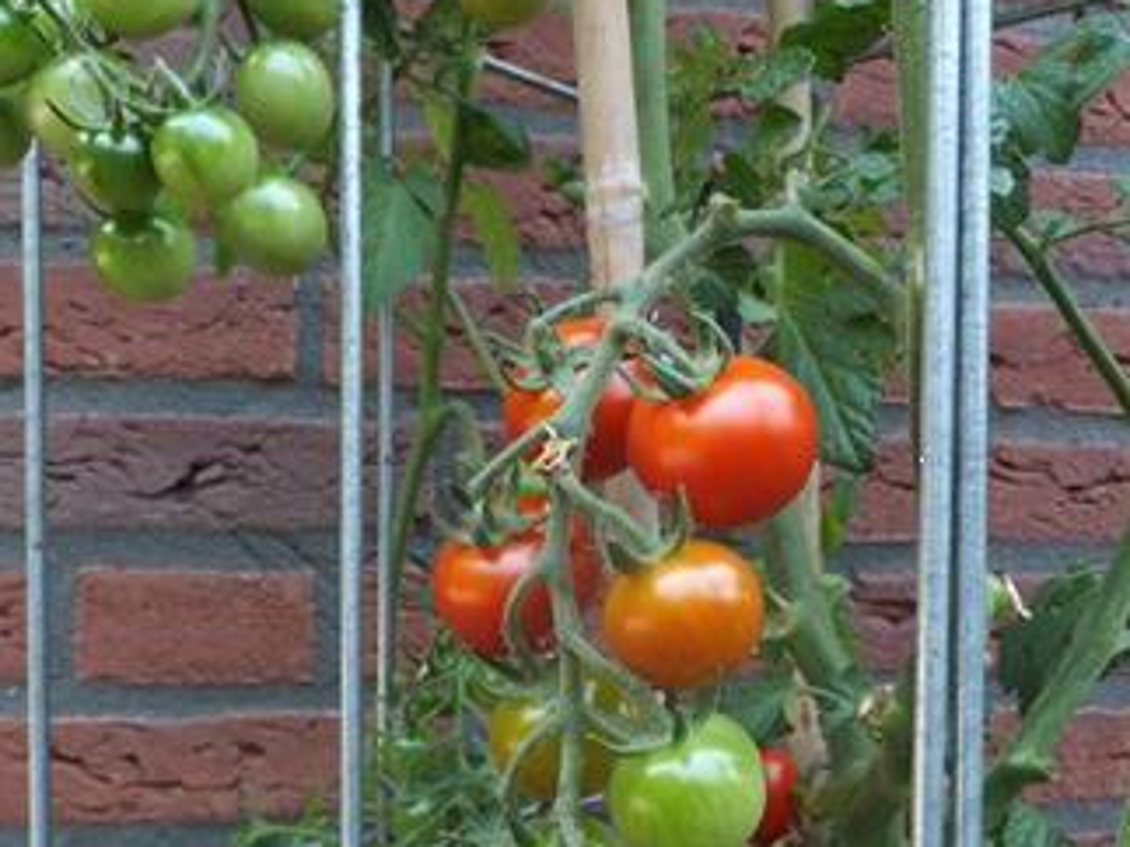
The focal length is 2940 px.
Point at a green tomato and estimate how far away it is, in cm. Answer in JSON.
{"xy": [690, 796], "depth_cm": 79.1}
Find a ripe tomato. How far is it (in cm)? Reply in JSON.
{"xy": [729, 442], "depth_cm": 81.0}
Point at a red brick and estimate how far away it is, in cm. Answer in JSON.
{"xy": [127, 470], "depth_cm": 139.0}
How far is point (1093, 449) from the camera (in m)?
1.51
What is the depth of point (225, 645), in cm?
140.6
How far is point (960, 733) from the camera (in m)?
0.77
